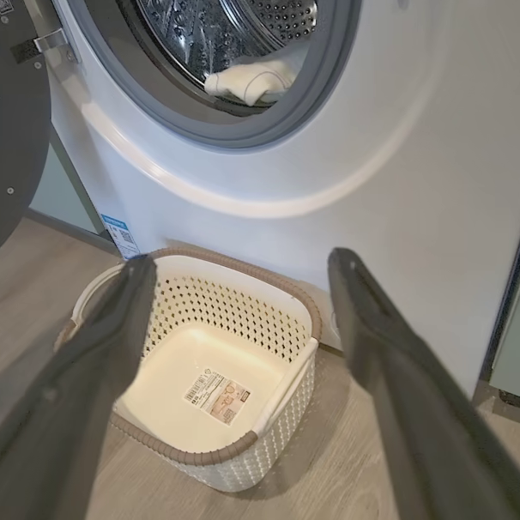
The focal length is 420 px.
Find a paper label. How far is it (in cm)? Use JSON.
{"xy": [215, 394], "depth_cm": 53.5}
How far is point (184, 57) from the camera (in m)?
0.513
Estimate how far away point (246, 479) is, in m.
0.395
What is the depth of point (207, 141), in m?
0.446
